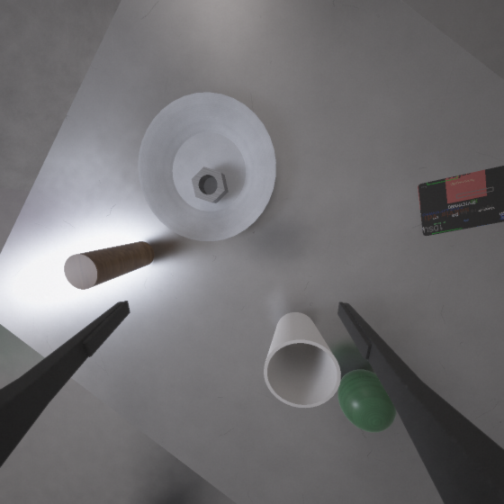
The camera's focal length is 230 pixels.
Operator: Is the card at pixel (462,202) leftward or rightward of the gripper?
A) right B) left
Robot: A
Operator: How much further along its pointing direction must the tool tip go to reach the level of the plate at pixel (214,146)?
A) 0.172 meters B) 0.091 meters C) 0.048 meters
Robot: A
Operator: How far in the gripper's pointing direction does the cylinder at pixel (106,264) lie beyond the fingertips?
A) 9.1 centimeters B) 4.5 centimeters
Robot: A
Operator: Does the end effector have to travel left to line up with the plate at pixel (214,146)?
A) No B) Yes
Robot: B
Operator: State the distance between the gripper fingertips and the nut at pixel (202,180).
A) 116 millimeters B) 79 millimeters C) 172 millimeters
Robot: C
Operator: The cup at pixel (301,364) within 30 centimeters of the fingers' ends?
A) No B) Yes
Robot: B
